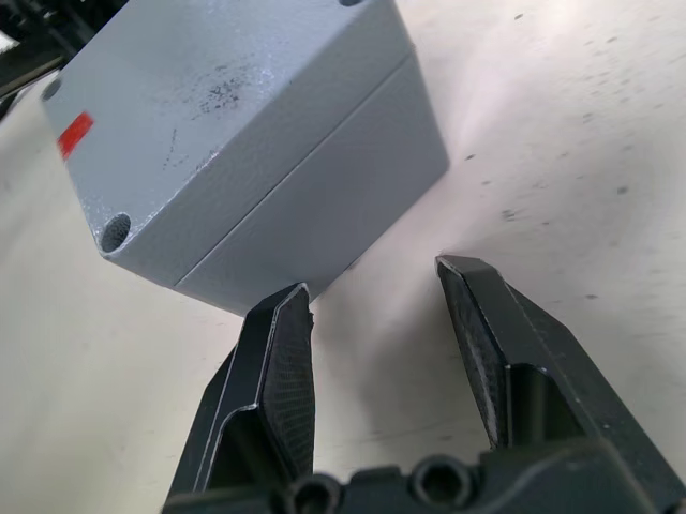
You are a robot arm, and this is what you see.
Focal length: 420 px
Operator: i need the depth for pixel (466, 75)
Roughly is fine. Tell me briefly.
Robot: I'd say 13 cm.
Operator: Are the camera and pixel (99, 232) separated by more than 5 cm? (yes/no)
Robot: Yes.
Operator: closest to cam between pixel (180, 17) and pixel (510, 421)? Tell me briefly.
Robot: Pixel (510, 421) is closer.
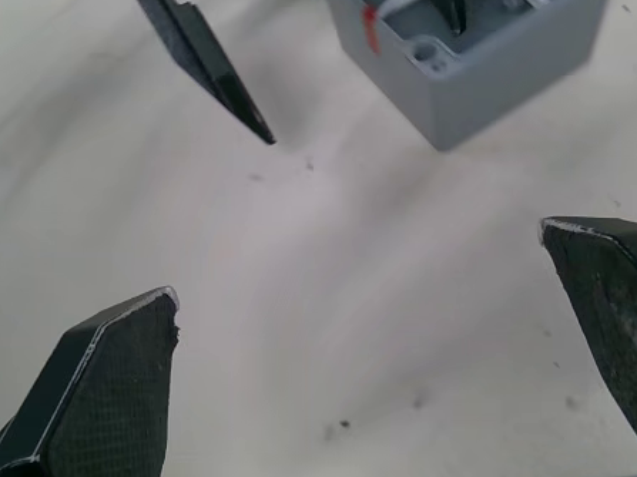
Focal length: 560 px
Operator: i need the depth for pixel (422, 50)
Roughly is fine. Tell me briefly.
Robot: I'd say 17 cm.
Operator: Are the camera and pixel (9, 439) separated by more than 4.3 cm? (yes/no)
Robot: Yes.
Operator: closest to cam between pixel (426, 457) and pixel (128, 386)? Tell me briefly.
Robot: Pixel (128, 386) is closer.
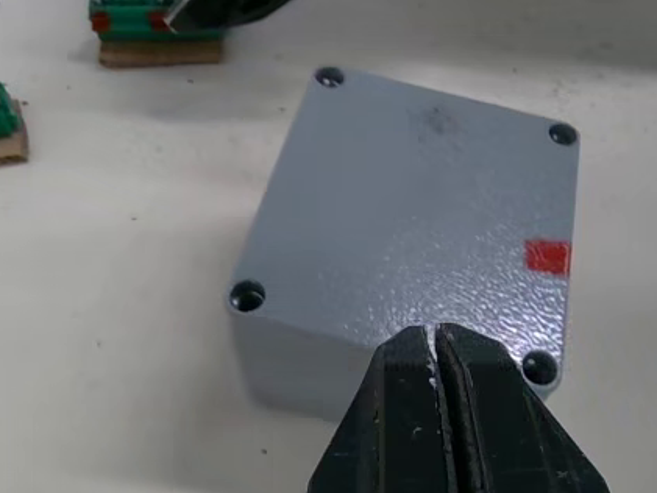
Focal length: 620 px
Operator: i need the depth for pixel (117, 286)
Roughly is fine. Tell me briefly.
Robot: I'd say 18 cm.
Operator: Are the camera and pixel (550, 35) separated by more than 34 cm? (yes/no)
Robot: No.
Operator: closest to cam between pixel (5, 70) and pixel (323, 222)? Tell me briefly.
Robot: Pixel (323, 222) is closer.
